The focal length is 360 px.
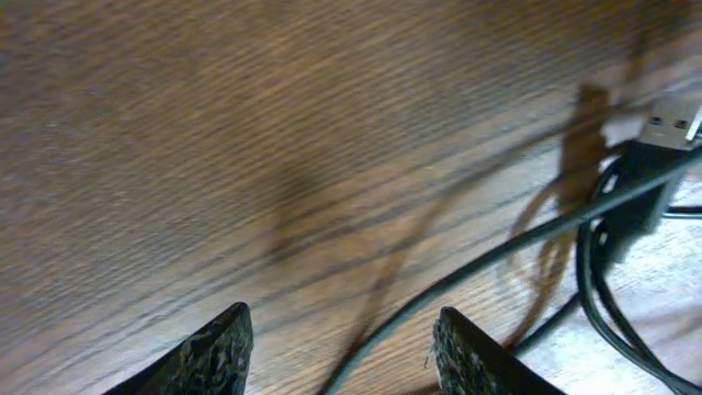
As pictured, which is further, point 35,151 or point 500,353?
point 35,151

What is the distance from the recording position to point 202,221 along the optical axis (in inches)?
4.19

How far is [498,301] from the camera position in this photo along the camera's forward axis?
0.12 metres

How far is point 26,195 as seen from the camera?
0.10 metres

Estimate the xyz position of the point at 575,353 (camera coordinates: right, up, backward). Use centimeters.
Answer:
(8.3, -5.8, -13.1)

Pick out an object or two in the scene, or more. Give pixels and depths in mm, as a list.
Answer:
- USB plug (668,127): 102 mm

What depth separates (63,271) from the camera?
0.345ft

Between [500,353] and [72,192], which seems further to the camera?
[72,192]

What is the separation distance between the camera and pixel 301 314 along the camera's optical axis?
11.6cm

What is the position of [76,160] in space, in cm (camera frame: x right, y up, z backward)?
(-7.8, 1.1, -9.9)

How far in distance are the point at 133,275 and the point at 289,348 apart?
2.11 inches

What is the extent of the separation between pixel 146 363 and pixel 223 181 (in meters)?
0.07

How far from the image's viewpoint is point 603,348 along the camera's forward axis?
0.13 metres

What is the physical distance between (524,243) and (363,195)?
2.21 inches

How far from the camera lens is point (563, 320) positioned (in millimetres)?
127

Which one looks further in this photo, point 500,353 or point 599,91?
point 599,91

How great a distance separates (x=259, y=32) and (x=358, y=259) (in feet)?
0.24

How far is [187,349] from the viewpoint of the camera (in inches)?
2.65
